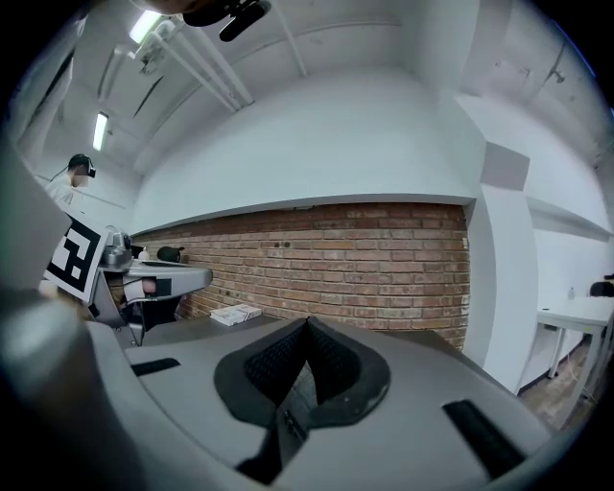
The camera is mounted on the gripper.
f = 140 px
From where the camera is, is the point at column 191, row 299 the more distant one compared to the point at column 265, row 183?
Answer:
Yes
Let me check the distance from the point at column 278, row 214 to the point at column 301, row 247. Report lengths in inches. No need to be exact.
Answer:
11 inches
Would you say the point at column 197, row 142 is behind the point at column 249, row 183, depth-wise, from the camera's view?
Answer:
Yes
